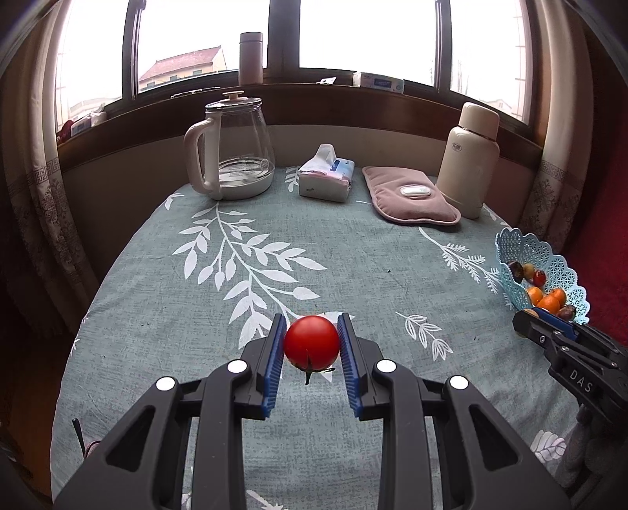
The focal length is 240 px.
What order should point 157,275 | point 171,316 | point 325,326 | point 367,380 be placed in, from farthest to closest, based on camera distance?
point 157,275, point 171,316, point 325,326, point 367,380

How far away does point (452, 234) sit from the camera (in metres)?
0.376

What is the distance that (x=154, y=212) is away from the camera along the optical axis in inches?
14.97

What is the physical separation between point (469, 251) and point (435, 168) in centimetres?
43.4

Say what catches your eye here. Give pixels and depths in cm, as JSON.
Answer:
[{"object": "red tomato", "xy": [311, 345], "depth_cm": 10.0}]

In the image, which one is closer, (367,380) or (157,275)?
(367,380)

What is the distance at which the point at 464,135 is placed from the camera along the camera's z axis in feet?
1.201

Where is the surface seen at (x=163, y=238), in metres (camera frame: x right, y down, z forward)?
(-0.226, -0.031, 0.319)

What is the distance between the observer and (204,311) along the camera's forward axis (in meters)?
0.238

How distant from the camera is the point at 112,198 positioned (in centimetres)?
58.2

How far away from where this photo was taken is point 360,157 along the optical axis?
0.626 metres

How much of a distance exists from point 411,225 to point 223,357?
347mm

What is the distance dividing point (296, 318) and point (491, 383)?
0.735ft

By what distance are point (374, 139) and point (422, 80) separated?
35.6cm

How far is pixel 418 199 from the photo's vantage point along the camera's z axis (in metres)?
0.410

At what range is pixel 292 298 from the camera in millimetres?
263

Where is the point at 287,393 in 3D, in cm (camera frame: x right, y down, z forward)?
(-2.0, 11.2, 17.9)
